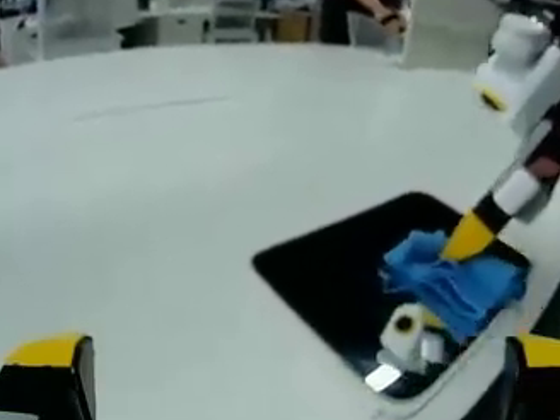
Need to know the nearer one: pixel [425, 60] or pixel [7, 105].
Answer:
pixel [7, 105]
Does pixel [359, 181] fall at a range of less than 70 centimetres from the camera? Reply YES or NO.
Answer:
YES
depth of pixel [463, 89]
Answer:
102.3 centimetres
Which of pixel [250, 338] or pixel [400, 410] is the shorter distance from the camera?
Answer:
pixel [400, 410]
